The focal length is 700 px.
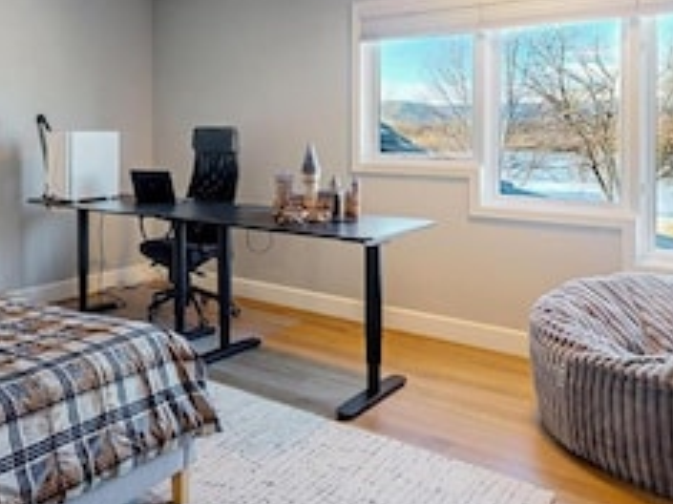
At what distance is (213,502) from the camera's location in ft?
7.71

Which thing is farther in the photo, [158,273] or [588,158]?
[158,273]

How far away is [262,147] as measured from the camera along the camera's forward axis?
5083mm

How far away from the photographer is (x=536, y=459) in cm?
300

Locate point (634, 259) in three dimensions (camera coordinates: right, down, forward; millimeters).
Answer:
(1384, 14, 4133)

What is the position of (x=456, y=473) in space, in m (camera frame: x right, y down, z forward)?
(0.37, 0.78, 2.79)

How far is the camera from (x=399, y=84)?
15.4ft

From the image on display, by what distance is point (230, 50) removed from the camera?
16.8 ft

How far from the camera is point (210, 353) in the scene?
386cm

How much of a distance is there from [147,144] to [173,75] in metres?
0.60

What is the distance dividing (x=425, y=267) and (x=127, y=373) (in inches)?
112

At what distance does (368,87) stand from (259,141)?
87 centimetres

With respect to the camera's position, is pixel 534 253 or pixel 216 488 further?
pixel 534 253

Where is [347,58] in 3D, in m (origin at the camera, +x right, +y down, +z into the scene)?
(0.02, -1.26, 4.69)

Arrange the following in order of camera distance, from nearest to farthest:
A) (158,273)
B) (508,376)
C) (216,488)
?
(216,488) → (508,376) → (158,273)

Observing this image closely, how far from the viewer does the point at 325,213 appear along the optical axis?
3.60 m

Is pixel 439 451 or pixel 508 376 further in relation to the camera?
pixel 508 376

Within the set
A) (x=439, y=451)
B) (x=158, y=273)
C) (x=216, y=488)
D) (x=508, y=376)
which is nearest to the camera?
(x=216, y=488)

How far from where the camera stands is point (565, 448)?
10.1 feet

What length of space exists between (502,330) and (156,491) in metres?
2.57

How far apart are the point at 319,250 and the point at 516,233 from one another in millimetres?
1250

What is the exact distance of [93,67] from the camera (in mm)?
4940

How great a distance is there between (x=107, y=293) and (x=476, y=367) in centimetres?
260
